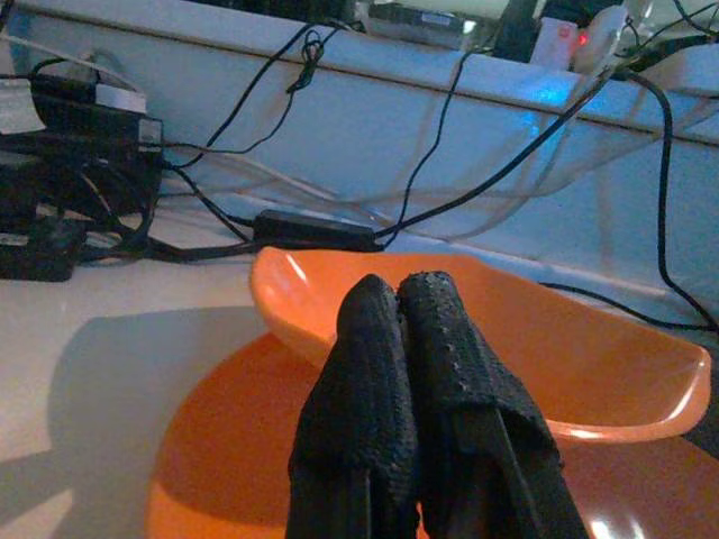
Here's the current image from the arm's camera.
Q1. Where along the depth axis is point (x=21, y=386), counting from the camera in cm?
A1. 19.9

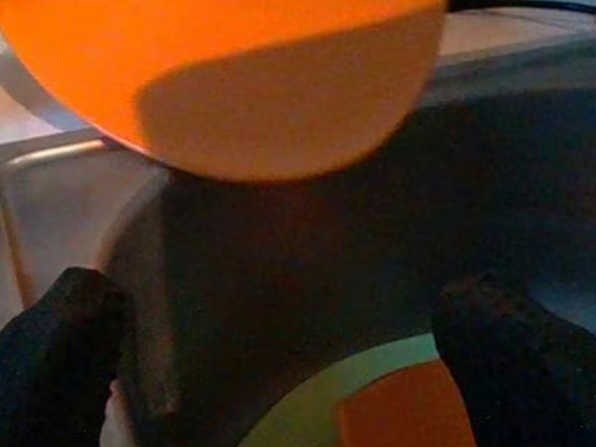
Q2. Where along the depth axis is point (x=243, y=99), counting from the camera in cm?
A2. 25.0

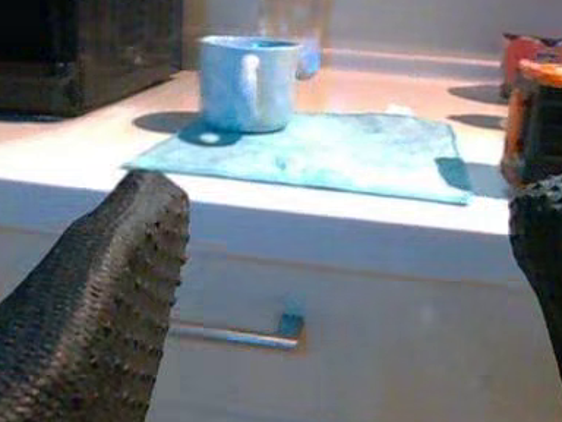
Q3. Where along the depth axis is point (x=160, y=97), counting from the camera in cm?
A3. 60.7

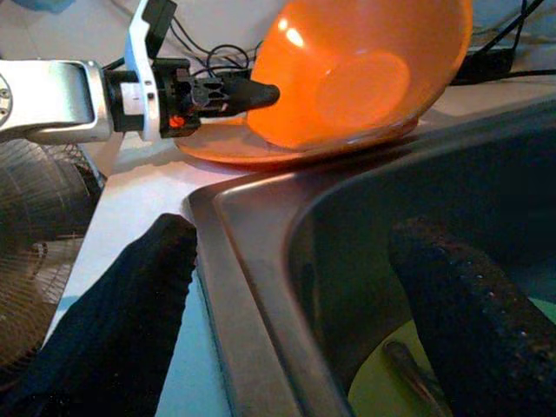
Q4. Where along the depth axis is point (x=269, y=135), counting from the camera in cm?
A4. 32.2

